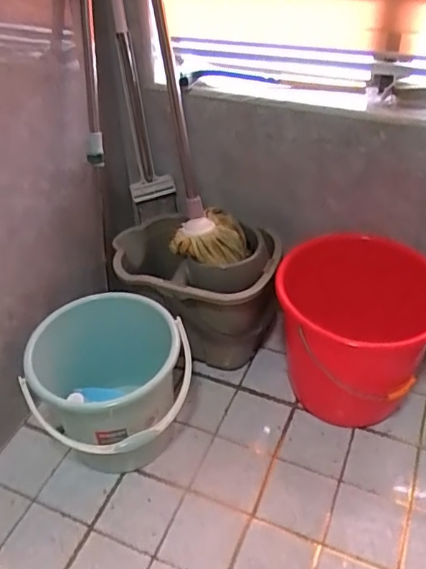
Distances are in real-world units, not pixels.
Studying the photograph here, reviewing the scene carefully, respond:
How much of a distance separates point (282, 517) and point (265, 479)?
88 millimetres

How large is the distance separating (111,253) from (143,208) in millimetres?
231

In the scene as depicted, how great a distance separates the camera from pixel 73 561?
1079 millimetres

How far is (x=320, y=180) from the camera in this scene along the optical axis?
4.202ft

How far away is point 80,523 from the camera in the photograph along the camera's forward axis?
1134 millimetres

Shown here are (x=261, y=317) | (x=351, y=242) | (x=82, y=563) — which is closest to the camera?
(x=82, y=563)

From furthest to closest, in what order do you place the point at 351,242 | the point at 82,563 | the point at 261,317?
1. the point at 261,317
2. the point at 351,242
3. the point at 82,563

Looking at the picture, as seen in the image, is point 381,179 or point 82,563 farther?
point 381,179

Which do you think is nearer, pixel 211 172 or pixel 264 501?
pixel 264 501

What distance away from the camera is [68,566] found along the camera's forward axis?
3.524 feet

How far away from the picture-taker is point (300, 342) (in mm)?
1189

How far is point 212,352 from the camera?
53.35 inches

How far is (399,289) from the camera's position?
1.14m

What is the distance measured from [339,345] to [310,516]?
0.36 metres

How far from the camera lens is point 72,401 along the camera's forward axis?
1.02 meters

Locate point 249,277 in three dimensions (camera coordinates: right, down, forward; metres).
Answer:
(0.085, -0.017, 1.262)

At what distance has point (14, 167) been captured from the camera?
95.5 centimetres

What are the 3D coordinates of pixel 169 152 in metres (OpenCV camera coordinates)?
(-0.116, -0.352, 1.448)

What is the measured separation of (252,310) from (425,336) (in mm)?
375

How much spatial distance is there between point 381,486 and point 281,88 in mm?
908

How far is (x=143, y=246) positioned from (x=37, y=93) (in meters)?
0.48

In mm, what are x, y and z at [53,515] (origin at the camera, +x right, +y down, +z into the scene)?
(-331, 477, 1149)

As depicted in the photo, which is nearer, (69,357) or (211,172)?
(69,357)
